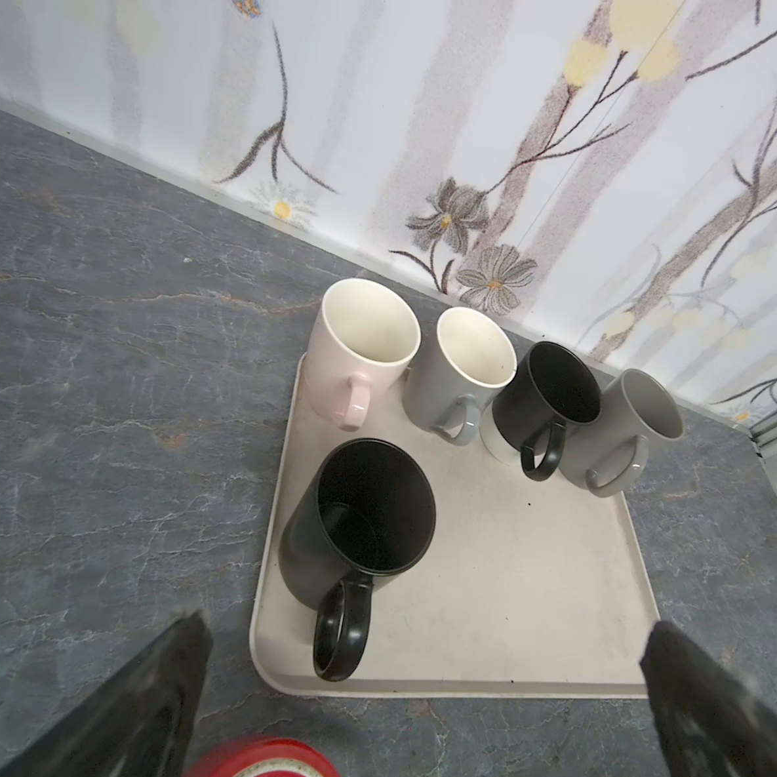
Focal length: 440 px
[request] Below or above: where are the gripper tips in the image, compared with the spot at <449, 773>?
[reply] In the image, the gripper tips are above the spot at <449, 773>.
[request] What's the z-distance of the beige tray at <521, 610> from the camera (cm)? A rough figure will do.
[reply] Judging by eye, the beige tray is 37 cm from the camera.
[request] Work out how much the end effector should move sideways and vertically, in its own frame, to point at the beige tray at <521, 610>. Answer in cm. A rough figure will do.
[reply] To line the gripper up with the beige tray at <521, 610> in its own frame, it should move 9 cm right and 24 cm down.
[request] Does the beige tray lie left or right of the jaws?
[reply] The beige tray lies to the gripper's right.
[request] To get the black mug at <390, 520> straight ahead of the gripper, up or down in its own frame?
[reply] To aim directly at the black mug at <390, 520>, the end effector must shift, in its own frame, down.
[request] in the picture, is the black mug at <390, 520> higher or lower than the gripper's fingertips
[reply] In the picture, the black mug at <390, 520> appears higher than the gripper's fingertips.
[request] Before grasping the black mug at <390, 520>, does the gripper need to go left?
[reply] Yes.
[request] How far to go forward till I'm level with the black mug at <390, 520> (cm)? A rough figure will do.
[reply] The approach-axis offset between the TCP and the black mug at <390, 520> is 18 cm.
